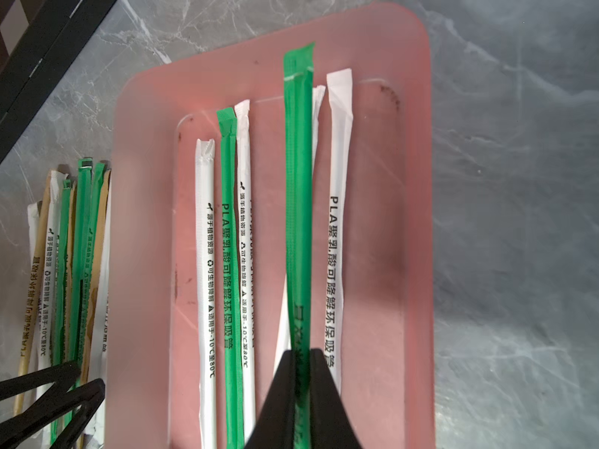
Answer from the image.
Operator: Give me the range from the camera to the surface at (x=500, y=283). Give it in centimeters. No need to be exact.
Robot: 12
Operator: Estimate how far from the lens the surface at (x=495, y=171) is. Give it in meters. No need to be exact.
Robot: 0.12
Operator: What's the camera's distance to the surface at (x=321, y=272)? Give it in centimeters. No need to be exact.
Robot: 15
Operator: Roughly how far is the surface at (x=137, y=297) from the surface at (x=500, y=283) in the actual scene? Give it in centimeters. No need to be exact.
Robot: 22
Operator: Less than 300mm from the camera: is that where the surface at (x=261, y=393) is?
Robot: yes
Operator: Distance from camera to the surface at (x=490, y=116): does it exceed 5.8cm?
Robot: yes
